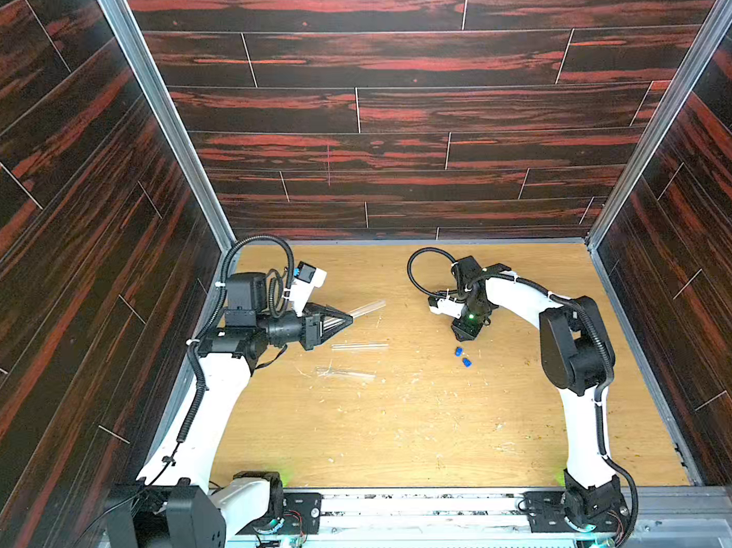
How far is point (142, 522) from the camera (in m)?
0.42
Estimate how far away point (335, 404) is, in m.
0.89
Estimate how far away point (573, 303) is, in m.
0.60
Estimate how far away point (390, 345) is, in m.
0.98
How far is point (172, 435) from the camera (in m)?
0.44
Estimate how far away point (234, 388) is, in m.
0.52
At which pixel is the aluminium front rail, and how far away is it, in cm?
(376, 522), 75.1 cm
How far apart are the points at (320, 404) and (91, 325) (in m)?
0.48
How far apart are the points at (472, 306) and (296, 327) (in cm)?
39.4
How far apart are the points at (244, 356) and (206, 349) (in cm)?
5.5
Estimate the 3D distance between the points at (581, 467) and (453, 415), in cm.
29.0
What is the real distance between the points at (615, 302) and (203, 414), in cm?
111.3
